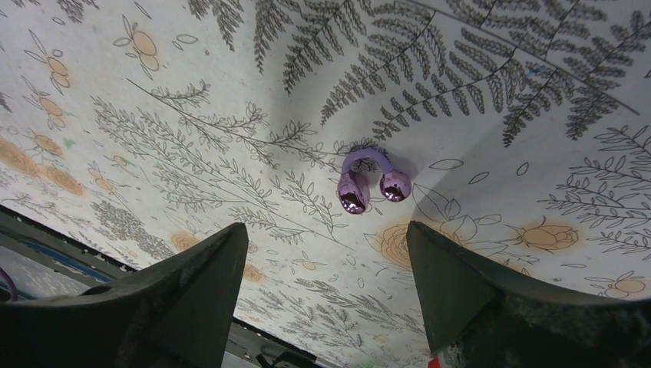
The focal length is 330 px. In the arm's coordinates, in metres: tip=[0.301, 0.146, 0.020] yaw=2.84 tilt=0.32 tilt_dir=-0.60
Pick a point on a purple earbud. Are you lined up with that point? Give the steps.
Purple earbud: pixel (353, 192)
Where the gripper would land: (338, 200)
Offset right in the picture ≈ 0.009 m
Offset up in the picture ≈ 0.021 m
Picture right, in the arm's axes = (cos(yaw), sin(yaw)) = (cos(2.84), sin(2.84)) = (-0.955, 0.297)
Picture up, in the arm's axes = (-sin(yaw), cos(yaw)) = (-0.297, -0.955)
Move = offset right * picture right + offset up * picture up = 0.009 * (-0.955, 0.297) + 0.021 * (-0.297, -0.955) = (-0.015, -0.017) m
Target = tip + move = (0.301, 0.146) + (-0.015, -0.017) = (0.286, 0.129) m
Length of the move = sqrt((-0.015)^2 + (-0.017)^2) = 0.023 m
Lined up (within 0.02 m)? 0.023 >= 0.02, so no
